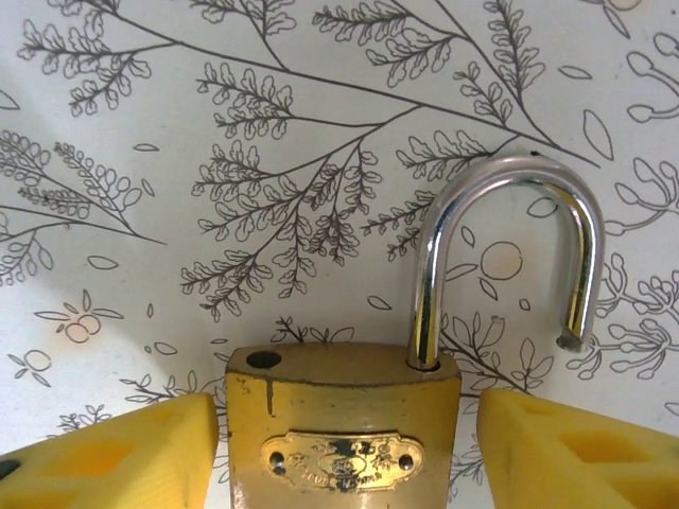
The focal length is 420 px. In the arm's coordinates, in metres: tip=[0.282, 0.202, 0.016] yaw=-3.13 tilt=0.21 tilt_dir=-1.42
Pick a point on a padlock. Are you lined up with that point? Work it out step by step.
Padlock: pixel (337, 424)
Going straight down, the gripper lands at: (347, 411)
Gap right in the picture ≈ -0.002 m
Gap up in the picture ≈ 0.006 m (measured parallel to the ground, though from here the point appears below the landing spot)
Picture right, in the arm's axes = (cos(yaw), sin(yaw)) = (cos(-3.13), sin(-3.13)) = (-1.000, -0.012)
Picture up, in the arm's axes = (-sin(yaw), cos(yaw)) = (0.012, -1.000)
Move = gap right · picture right + gap up · picture up = -0.002 · (-1.000, -0.012) + 0.006 · (0.012, -1.000) = (0.002, -0.006) m
Target = tip + move = (0.282, 0.202) + (0.002, -0.006) = (0.284, 0.196) m
Distance to move = √(0.002² + (-0.006)²) = 0.006 m
Lined up (within 0.02 m)? 0.006 < 0.02, so yes
